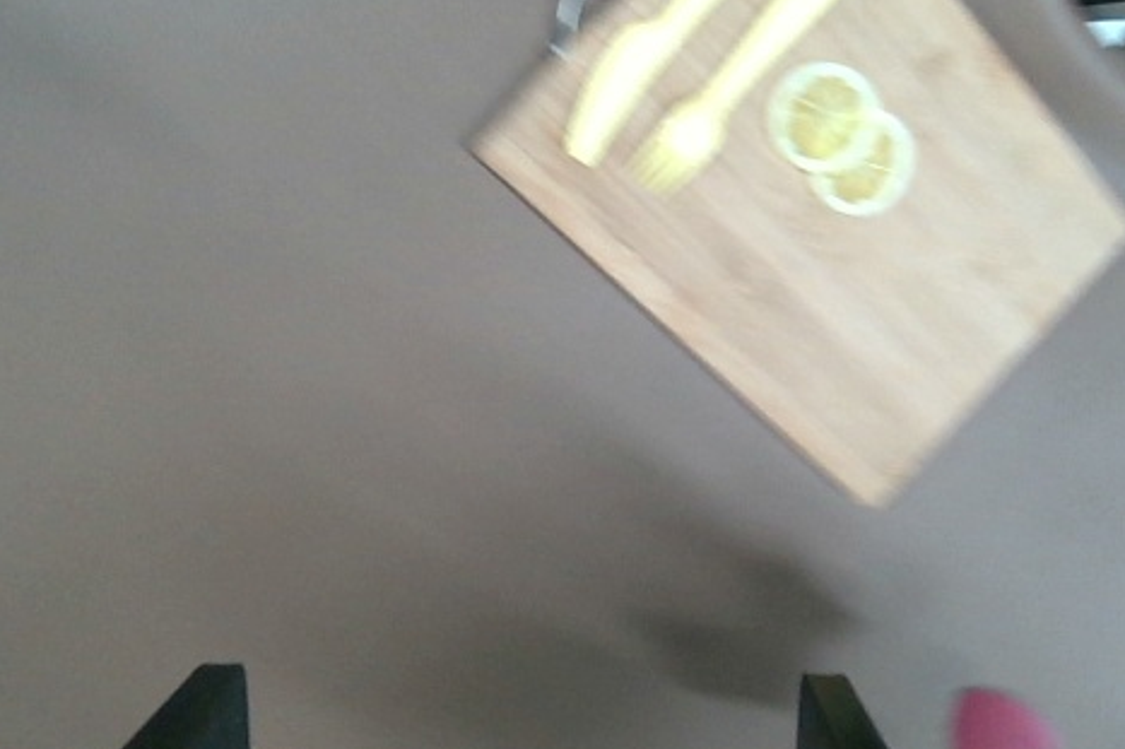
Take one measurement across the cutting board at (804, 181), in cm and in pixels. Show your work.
Physical span ~ 23.8 cm
Opposite edges: (669, 329), (964, 8)
Apparent span = sqrt((964 - 669)**2 + (329 - 8)**2) = 436 px
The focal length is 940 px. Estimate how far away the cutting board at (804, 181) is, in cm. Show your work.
Distance from the camera = focal length * physical span / apparent span = 940 * 23.8 / 436 = 51.3 cm
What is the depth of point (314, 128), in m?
0.469
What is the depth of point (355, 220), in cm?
48.5
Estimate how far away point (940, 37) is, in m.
0.506
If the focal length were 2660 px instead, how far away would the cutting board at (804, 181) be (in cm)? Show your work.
Distance from the camera = focal length * physical span / apparent span = 2660 * 23.8 / 436 = 145.2 cm
